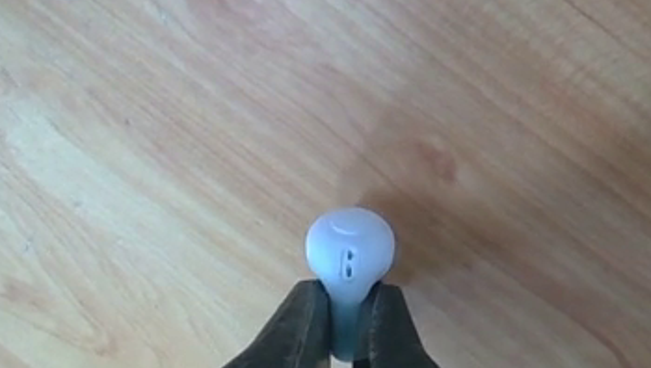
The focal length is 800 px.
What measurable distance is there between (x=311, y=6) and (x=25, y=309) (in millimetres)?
116

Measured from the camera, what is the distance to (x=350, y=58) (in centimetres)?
14.2

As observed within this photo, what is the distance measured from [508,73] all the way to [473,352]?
5.7 cm

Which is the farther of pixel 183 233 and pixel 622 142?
pixel 183 233

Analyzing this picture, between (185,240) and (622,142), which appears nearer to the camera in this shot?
(622,142)

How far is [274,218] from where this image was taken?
0.534 feet

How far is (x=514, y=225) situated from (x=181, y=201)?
71mm

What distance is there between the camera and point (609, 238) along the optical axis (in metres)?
0.136

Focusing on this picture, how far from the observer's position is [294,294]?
0.135 m

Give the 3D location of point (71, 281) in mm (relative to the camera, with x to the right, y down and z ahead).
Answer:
(-61, 24, 195)

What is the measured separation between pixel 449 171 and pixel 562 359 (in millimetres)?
43

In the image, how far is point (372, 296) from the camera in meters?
0.134

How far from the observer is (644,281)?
0.136 meters

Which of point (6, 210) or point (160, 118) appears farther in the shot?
point (6, 210)

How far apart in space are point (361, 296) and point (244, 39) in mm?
52

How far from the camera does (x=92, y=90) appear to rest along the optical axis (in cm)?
16.9

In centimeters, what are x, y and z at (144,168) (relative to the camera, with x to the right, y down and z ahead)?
(-3.8, -0.3, 17.1)

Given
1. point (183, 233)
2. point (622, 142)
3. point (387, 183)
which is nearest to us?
point (622, 142)

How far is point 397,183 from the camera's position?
0.487 feet

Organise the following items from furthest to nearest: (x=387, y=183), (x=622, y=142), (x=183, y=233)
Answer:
(x=183, y=233) > (x=387, y=183) > (x=622, y=142)

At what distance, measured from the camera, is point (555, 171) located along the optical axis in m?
0.135

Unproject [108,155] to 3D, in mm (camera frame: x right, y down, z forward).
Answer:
(-46, -6, 174)

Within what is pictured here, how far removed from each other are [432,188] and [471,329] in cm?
3.0
